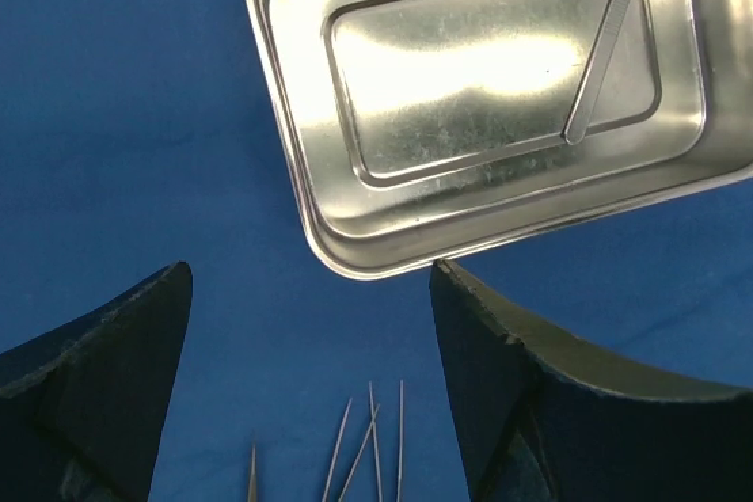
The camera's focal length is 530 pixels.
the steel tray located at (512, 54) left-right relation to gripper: right
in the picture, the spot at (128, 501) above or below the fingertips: below
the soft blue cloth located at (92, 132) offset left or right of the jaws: left 11.4cm
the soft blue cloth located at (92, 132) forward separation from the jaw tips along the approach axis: 11.1cm
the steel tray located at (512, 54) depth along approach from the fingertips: 15.1cm
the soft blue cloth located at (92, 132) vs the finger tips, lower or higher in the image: higher
